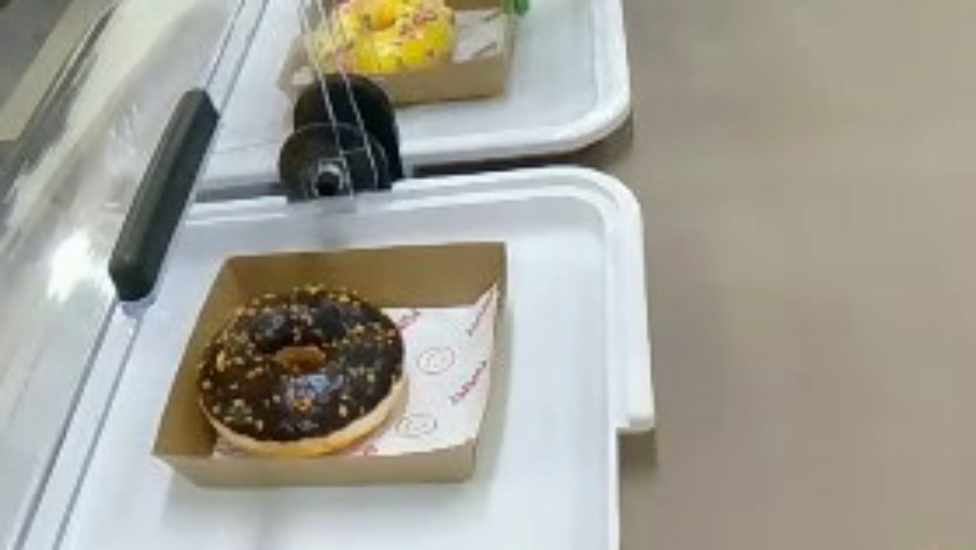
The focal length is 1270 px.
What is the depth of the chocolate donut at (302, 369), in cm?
57.4
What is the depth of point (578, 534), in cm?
49.0
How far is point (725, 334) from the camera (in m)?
0.571
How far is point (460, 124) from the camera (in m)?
0.720
